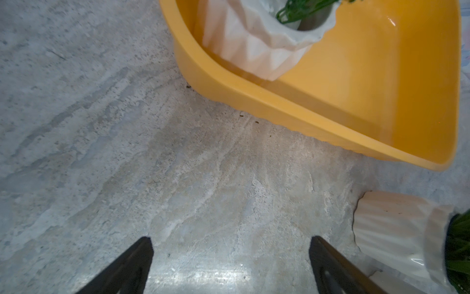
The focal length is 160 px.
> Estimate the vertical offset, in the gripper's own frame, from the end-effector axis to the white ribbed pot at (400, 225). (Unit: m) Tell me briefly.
Move 0.072 metres down.
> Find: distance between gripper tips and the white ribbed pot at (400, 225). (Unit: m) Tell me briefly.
My estimate: 0.223 metres.
